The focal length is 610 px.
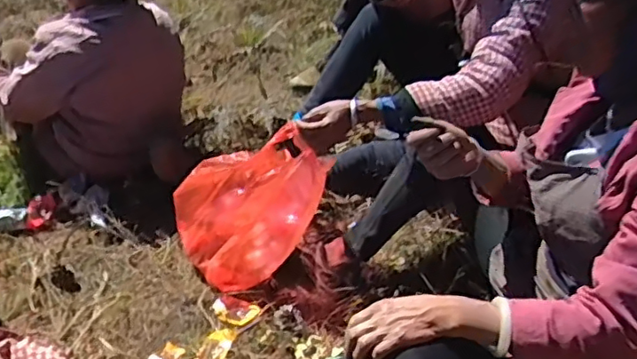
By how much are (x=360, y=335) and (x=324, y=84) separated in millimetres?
966

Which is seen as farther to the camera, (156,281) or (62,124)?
(62,124)

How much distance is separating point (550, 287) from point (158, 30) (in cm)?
116.5

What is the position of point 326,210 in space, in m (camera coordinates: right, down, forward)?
(0.021, 0.078, 1.561)

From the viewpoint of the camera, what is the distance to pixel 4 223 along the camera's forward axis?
154.5 centimetres

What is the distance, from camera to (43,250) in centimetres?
147.9

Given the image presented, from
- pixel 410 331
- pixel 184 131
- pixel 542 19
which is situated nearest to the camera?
pixel 410 331

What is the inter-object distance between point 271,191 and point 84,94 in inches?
20.61

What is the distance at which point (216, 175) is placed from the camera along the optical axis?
50.46 inches

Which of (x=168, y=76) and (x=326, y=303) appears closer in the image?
(x=326, y=303)

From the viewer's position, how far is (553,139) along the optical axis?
0.933 m

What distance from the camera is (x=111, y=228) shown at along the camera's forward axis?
142.1 cm

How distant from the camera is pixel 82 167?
1609 millimetres

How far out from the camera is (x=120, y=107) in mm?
1502

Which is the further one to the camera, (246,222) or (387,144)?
(387,144)

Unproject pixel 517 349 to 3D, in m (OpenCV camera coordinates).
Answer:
(0.255, 0.218, 0.791)

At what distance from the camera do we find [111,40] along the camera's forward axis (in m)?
1.486

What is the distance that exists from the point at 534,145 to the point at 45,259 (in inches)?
44.36

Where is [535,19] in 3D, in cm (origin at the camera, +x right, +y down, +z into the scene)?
(42.2, -31.2, 121.6)

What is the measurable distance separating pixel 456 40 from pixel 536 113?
378 mm

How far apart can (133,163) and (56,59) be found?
1.011 feet

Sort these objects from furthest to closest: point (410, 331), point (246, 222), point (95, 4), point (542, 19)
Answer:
point (95, 4) > point (246, 222) > point (542, 19) > point (410, 331)

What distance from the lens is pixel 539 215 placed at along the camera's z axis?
0.961 m
